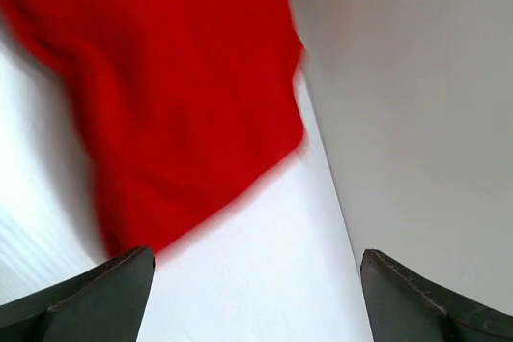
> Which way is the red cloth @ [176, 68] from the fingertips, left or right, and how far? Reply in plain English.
Laterally, the red cloth @ [176, 68] lies away from the gripper tips by 5.2 centimeters left.
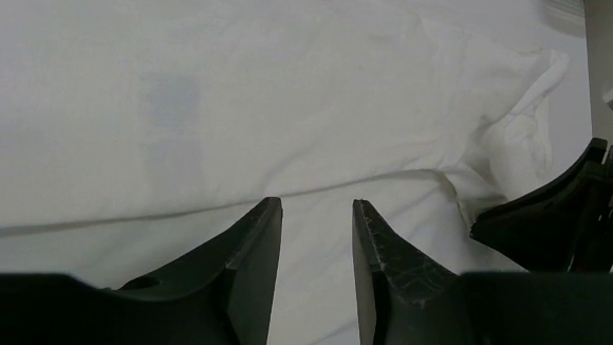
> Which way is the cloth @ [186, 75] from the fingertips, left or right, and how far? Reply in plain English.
Laterally, the cloth @ [186, 75] lies away from the gripper tips by 6.6 centimeters left.
